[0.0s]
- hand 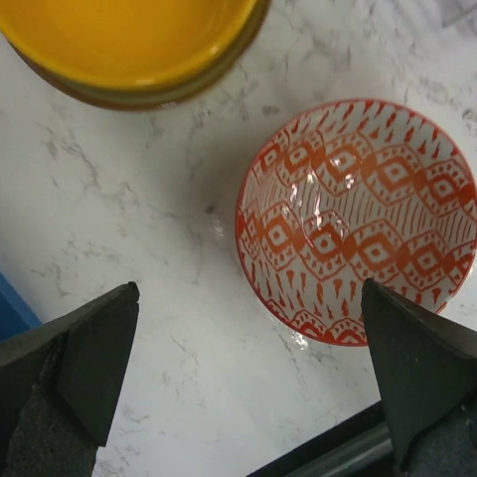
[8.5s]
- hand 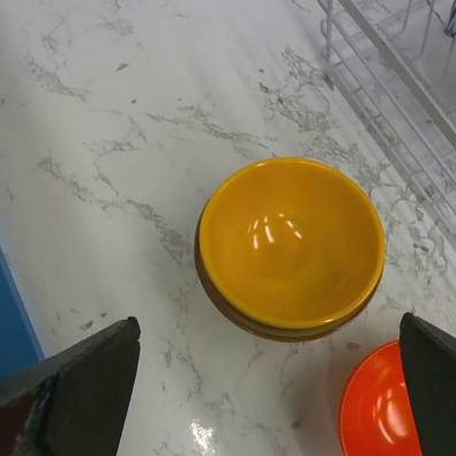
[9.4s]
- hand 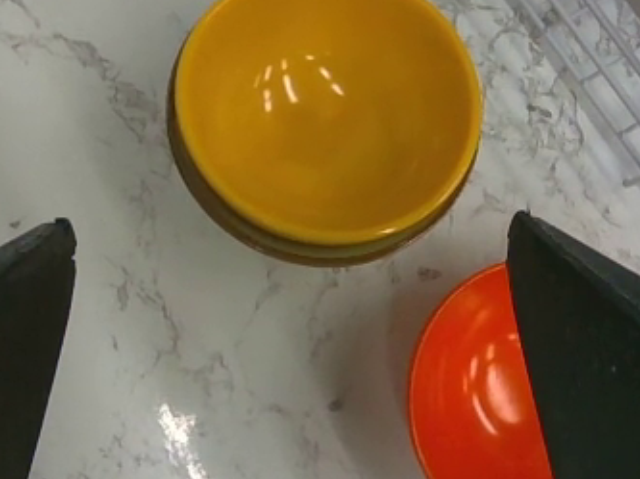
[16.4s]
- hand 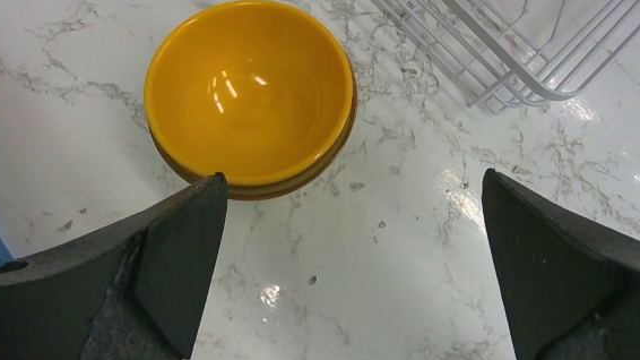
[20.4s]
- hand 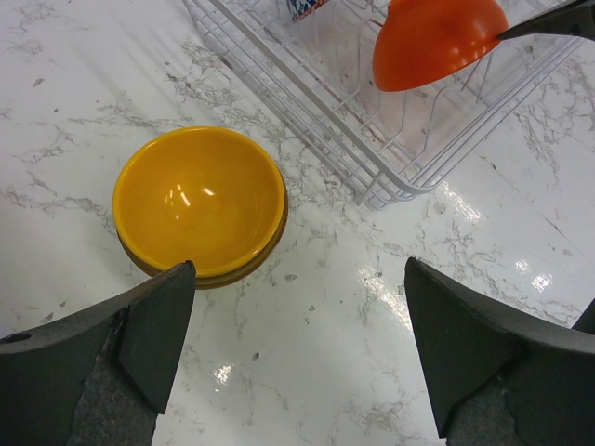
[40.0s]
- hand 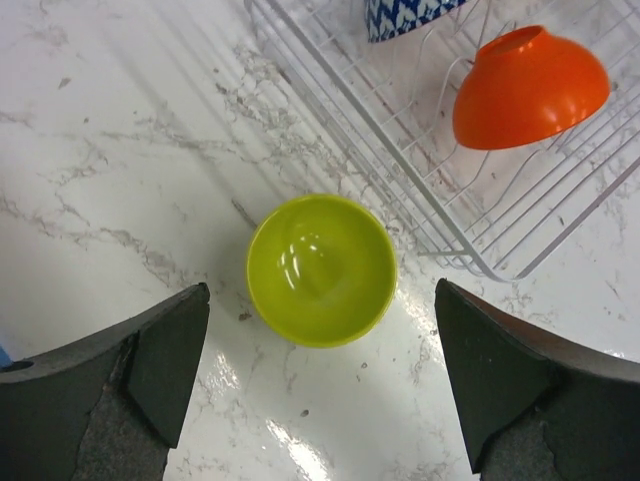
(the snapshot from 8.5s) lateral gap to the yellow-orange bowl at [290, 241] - right 0.5 inches
